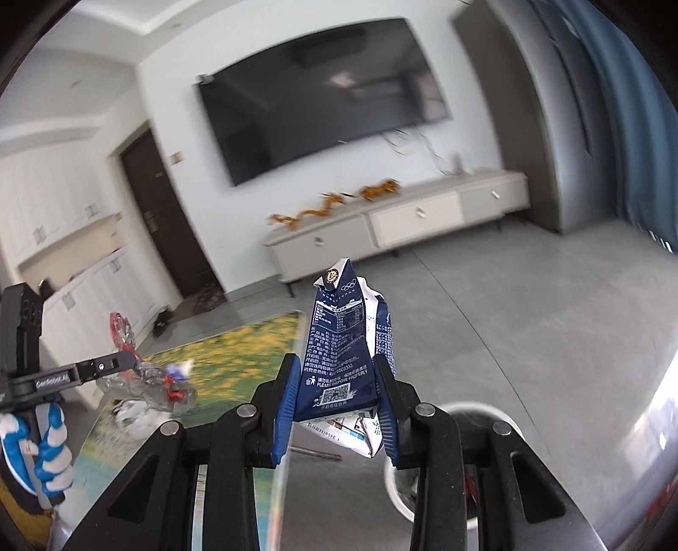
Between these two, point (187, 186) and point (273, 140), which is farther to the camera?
point (187, 186)

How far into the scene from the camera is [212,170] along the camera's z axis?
5.083 feet

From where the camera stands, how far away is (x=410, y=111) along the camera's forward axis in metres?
1.333

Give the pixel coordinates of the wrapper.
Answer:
[156, 379]

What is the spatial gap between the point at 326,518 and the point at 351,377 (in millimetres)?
669

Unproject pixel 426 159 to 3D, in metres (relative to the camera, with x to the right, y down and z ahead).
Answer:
(0.636, -0.939, 1.540)

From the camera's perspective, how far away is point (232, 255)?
1.859 m

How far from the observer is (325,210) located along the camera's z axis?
1592 mm

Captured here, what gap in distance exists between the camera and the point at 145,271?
2270 millimetres

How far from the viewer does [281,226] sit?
1691 millimetres

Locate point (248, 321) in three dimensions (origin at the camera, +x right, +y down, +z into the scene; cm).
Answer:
(-55.5, 17.3, 163.1)

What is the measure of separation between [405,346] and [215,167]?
166.5cm

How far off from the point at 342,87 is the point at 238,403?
5.730ft

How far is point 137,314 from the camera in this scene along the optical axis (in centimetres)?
208.5

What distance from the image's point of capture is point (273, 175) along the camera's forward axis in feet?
5.166

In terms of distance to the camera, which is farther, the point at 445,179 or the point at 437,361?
the point at 445,179

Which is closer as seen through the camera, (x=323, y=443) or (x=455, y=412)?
(x=455, y=412)

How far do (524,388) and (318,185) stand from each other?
1.584 meters
